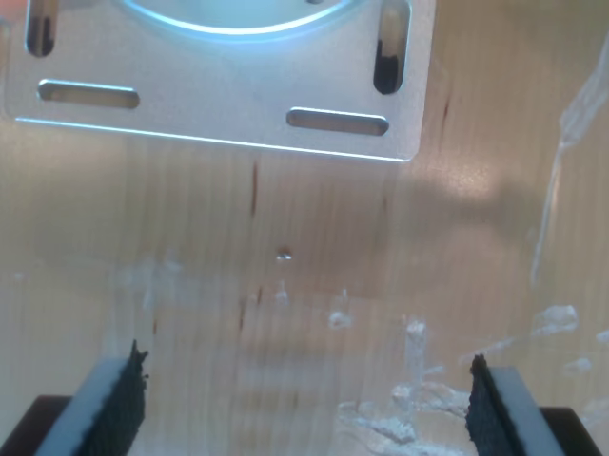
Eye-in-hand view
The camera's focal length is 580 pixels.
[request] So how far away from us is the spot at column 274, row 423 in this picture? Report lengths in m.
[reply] 0.190
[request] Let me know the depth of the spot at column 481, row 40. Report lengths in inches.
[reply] 7.2
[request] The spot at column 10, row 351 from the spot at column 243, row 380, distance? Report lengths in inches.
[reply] 3.0
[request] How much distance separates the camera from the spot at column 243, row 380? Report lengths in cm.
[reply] 18.9
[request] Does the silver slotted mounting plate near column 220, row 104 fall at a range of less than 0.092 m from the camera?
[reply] no
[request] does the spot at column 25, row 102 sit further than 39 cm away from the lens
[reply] no
